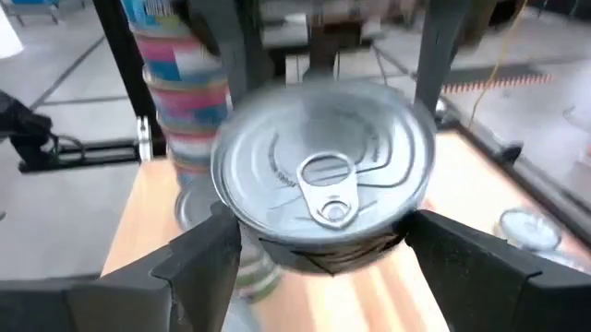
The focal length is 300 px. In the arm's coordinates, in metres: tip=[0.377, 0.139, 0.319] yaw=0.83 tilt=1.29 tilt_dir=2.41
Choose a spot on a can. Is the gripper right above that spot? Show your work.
Can: at (323, 155)
Spot straight below the gripper: (329, 218)
Offset right in the image ~ -0.002 m
Offset up in the image ~ 0.011 m
Image right, in the arm's axes = (cos(yaw), sin(yaw)) = (cos(0.83), sin(0.83)) = (0.675, 0.738)
Image up, in the arm's axes = (-sin(yaw), cos(yaw)) = (-0.738, 0.675)
Move = offset right * image right + offset up * image up = -0.002 * (0.675, 0.738) + 0.011 * (-0.738, 0.675) = (-0.009, 0.006) m
New position = tip + move = (0.377, 0.139) + (-0.009, 0.006) = (0.368, 0.145) m
Length of the move = sqrt((-0.009)**2 + 0.006**2) = 0.011 m
Lined up (within 0.02 m)? 0.011 < 0.02, so yes
